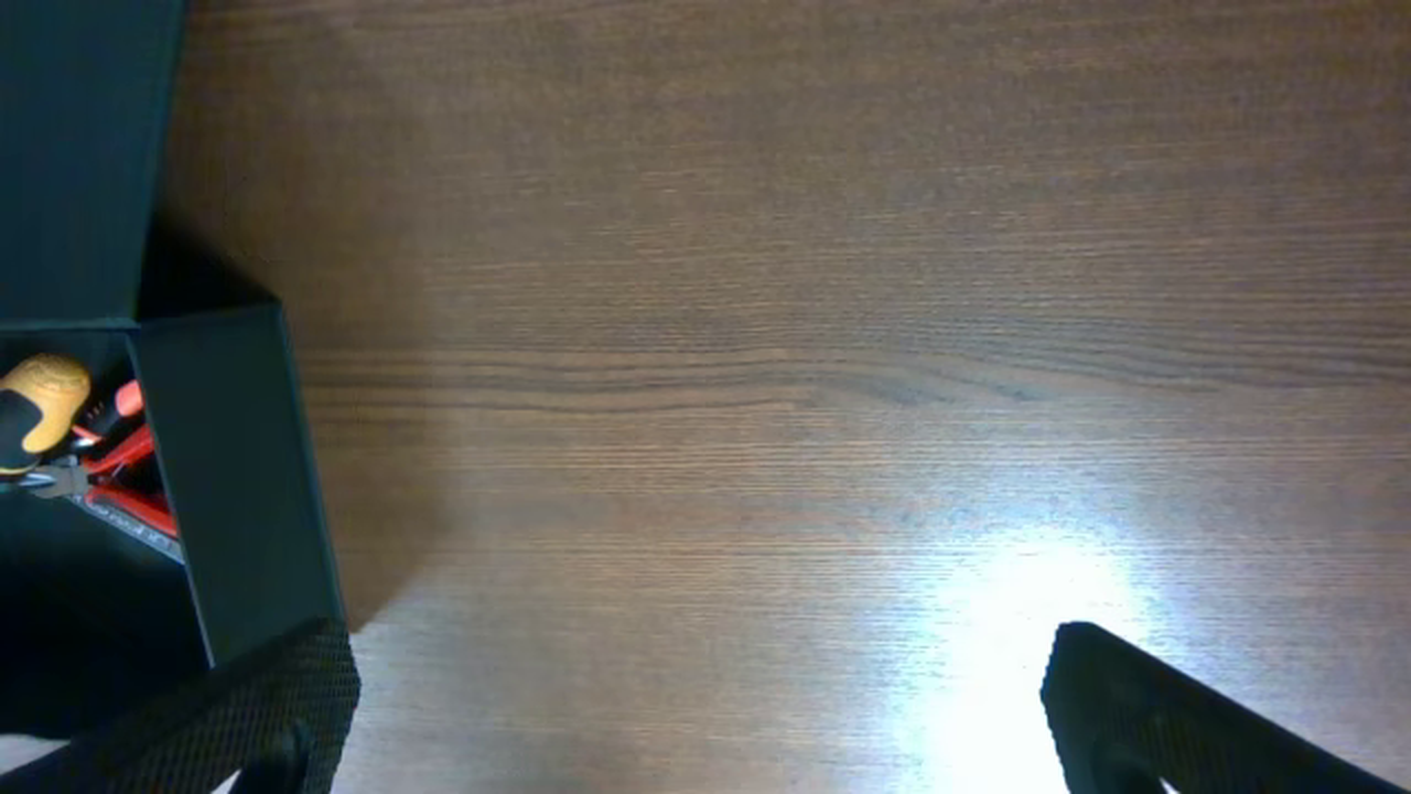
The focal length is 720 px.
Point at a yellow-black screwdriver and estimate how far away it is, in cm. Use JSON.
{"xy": [47, 384], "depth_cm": 32.3}
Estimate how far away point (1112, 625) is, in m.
0.340
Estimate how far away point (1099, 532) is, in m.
0.329
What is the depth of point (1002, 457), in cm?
32.4
